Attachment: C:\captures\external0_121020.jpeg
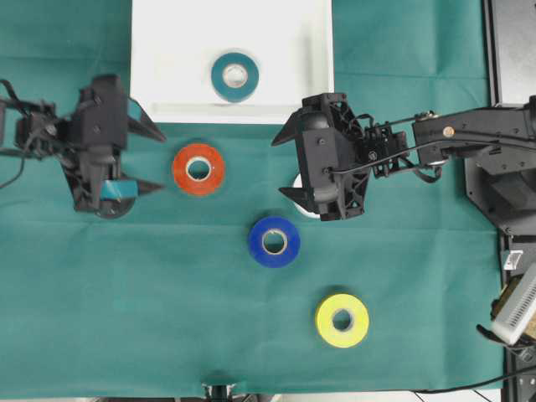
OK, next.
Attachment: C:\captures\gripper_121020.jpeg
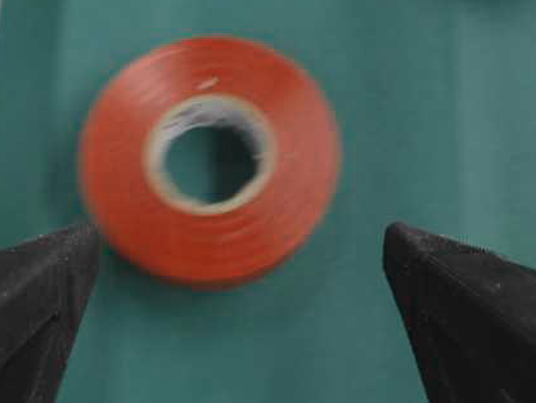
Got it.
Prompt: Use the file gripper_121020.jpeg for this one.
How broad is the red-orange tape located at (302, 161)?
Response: ~7.5 cm.

